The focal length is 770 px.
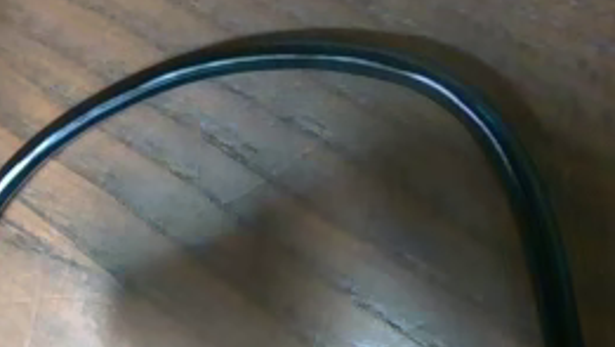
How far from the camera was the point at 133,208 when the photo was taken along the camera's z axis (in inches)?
4.80

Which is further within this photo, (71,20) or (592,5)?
(71,20)

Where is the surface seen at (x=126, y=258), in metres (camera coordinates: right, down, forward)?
(-0.030, 0.014, 0.123)

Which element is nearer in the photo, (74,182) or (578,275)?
(578,275)

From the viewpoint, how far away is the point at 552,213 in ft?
0.336

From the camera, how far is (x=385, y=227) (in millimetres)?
109

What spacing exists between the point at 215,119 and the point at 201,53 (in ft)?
0.033

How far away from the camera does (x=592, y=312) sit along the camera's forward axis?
0.333 feet

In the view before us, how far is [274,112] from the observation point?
0.114 m

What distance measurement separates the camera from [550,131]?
0.103 metres

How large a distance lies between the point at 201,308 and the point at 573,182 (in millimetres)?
56

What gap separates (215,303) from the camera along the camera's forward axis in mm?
118

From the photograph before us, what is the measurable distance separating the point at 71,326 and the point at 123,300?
0.012 meters

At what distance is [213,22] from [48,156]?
3.7 centimetres

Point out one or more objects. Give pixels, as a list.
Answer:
- black cable (225,53)

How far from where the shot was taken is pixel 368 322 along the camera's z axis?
111mm

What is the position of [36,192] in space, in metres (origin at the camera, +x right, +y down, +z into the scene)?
(-0.047, 0.003, 0.128)
